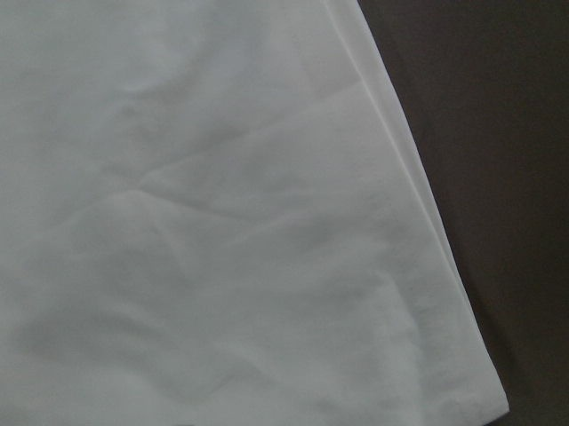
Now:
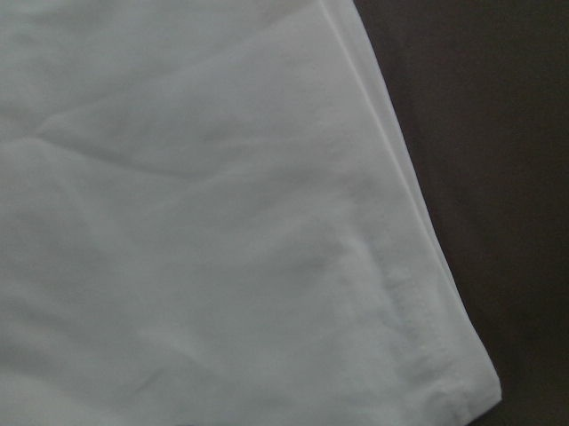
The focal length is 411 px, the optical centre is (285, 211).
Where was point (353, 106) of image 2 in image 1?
[389, 165]
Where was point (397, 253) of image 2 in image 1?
[424, 286]
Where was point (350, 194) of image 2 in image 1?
[386, 237]
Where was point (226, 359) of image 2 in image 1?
[284, 367]
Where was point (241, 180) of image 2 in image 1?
[297, 224]
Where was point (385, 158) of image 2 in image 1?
[415, 208]
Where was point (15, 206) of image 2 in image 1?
[121, 242]
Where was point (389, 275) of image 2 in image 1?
[417, 304]
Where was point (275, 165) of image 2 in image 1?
[325, 212]
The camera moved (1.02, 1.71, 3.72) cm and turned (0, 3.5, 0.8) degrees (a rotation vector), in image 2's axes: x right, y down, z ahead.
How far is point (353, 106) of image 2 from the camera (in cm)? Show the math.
In image 1: (389, 165)
Lens distortion: small
Corrected for the turn = (389, 165) rotated by (0, -3.5, -0.8) degrees = (362, 164)
Shift in y = 164 - 106 = 58 px
Pixels from centre = 164 - 211 = -47 px
Depth = (focal length * move down - pixels from centre * move ahead) / shift = (411 * 1.71 - (-47) * 3.72) / 58 = (702.81 - (-174.84)) / 58 = 877.65 / 58 = 15.1 cm
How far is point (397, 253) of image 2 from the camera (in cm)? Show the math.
In image 1: (424, 286)
Lens distortion: small
Corrected for the turn = (424, 286) rotated by (0, -3.5, -0.8) degrees = (398, 283)
Shift in y = 283 - 253 = 30 px
Pixels from centre = 283 - 211 = 72 px
Depth = (focal length * move down - pixels from centre * move ahead) / shift = (411 * 1.71 - 72 * 3.72) / 30 = (702.81 - 267.84) / 30 = 434.97 / 30 = 14.5 cm
